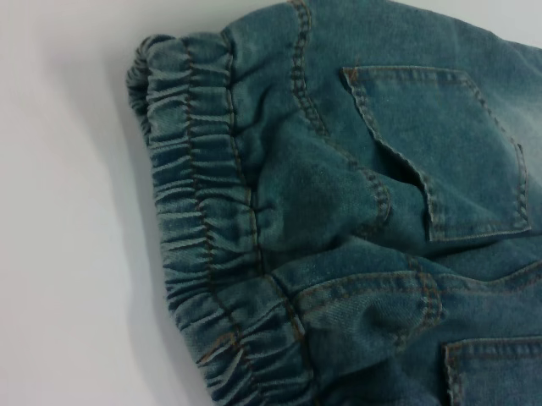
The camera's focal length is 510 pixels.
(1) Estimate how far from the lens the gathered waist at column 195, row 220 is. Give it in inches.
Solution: Around 8.3 inches.
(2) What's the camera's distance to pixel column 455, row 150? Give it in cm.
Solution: Around 32.2 centimetres.
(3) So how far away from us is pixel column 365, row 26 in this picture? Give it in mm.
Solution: Around 297 millimetres.
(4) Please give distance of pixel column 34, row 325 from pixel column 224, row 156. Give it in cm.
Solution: Around 9.9 centimetres.
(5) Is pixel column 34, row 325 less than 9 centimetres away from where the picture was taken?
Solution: No.
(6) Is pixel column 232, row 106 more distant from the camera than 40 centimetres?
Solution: No.
